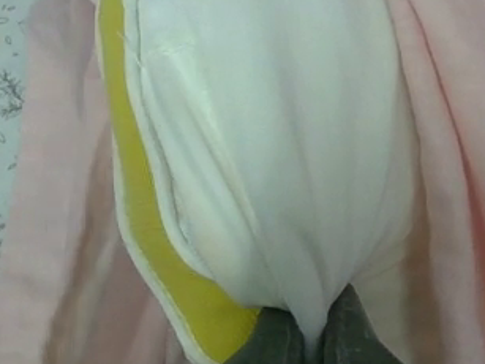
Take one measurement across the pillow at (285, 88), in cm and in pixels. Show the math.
True size ≈ 6.2 cm
Edge pixels: (110, 109), (400, 75)
Apparent size = √((400 - 110)² + (109 - 75)²) = 292 px
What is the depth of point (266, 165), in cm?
12.6
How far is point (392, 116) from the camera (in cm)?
14.0
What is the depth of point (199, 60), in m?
0.132
